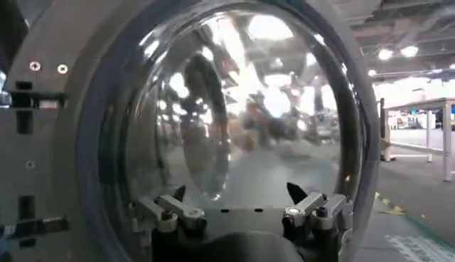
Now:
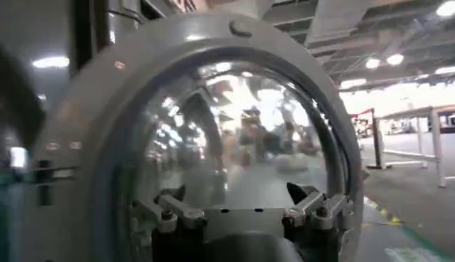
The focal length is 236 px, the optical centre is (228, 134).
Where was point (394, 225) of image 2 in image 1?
[396, 214]
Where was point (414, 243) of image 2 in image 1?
[415, 232]
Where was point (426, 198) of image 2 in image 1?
[430, 190]
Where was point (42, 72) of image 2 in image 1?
out of view
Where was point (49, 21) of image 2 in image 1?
out of view
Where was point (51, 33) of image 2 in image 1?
out of view
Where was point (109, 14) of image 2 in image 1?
out of view
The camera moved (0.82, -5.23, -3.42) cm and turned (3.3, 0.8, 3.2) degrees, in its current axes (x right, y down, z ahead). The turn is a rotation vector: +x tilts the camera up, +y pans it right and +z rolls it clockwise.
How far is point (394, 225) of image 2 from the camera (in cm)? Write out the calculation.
In image 1: (396, 214)
Lens distortion: small
Without the rotation = (396, 214) rotated by (-3.3, -0.8, -3.2) degrees = (399, 219)
Disparity in y = 219 - 225 = -6 px, too small to triangulate
Depth by eye: about 152.0 cm
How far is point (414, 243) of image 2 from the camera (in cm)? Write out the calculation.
In image 1: (415, 232)
Lens distortion: small
Without the rotation = (415, 232) rotated by (-3.3, -0.8, -3.2) degrees = (420, 236)
Disparity in y = 236 - 243 = -7 px, too small to triangulate
Depth by eye: about 124.4 cm
